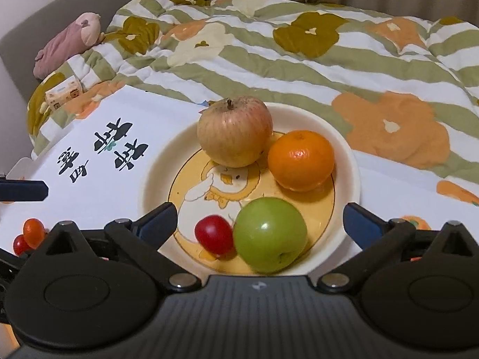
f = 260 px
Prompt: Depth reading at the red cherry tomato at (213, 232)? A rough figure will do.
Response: 0.19 metres

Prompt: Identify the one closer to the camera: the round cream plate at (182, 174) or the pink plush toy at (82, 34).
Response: The round cream plate

